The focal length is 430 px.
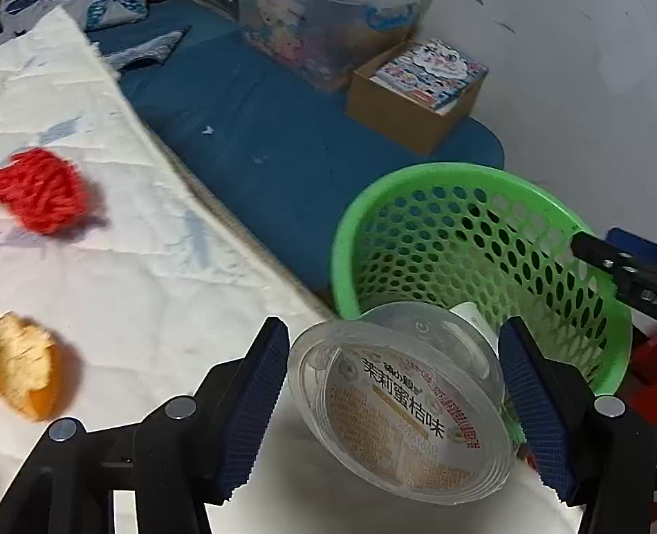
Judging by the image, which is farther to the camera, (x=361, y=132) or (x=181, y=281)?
(x=361, y=132)

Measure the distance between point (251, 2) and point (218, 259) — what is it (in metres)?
0.904

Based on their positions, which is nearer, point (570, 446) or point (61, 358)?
point (570, 446)

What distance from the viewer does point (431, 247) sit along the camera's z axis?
1.546 ft

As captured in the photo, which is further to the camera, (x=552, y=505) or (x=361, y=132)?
(x=361, y=132)

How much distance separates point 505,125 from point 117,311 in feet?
3.073

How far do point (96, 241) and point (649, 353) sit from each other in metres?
1.045

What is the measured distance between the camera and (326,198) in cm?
72.7

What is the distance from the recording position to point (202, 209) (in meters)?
0.281

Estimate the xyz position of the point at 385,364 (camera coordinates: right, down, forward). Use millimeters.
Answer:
(16, 28, 119)

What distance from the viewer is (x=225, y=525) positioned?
0.573ft

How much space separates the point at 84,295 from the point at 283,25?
839mm

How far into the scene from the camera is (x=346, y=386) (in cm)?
12.4

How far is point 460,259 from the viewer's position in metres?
0.482

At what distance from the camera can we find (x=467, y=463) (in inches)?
4.47

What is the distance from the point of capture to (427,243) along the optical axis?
462 mm

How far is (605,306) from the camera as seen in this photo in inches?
13.28

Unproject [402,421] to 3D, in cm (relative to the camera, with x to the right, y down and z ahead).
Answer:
(2.0, 4.6, 11.9)

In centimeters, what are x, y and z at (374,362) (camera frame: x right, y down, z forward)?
(1.3, 2.7, 12.1)

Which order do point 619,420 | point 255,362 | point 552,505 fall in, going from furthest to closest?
point 552,505 → point 255,362 → point 619,420

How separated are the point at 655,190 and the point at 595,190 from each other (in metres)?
0.146

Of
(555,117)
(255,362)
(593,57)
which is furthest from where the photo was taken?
(555,117)

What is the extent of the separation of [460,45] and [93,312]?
0.959 metres
